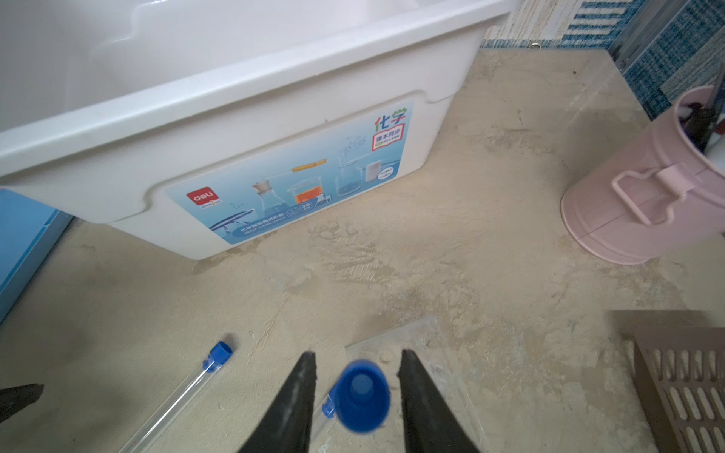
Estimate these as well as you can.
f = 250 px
Operator: How far from the camera would you say the spot at pixel <315, 55> is (millimetres)?
Robot: 119 millimeters
Operator: Compare the depth of the spot at pixel <372, 399> and the spot at pixel <367, 192>. Which is farther?
Robot: the spot at pixel <367, 192>
Operator: Find the depth of the spot at pixel <278, 184>. Report lengths in millimetres.
Robot: 201 millimeters
Operator: Is the spot at pixel <538, 275> at a shallower depth than the spot at pixel <170, 226>?
Robot: no
Operator: I want to know how far the spot at pixel <130, 367> is from the camera. Report lengths in millimetres.
Robot: 221 millimeters
Operator: Can you estimate how far the spot at pixel <372, 399> is from the spot at pixel <130, 367> (millimetres)?
Robot: 256 millimeters
Operator: Measure the straight-line distance from the spot at pixel <538, 275> to the spot at pixel <367, 192>. Report lengths in millimetres.
Robot: 189 millimeters
Operator: What's the spatial distance between the spot at pixel <278, 184> and the spot at pixel <315, 55> (millimetres)?
Robot: 103 millimeters
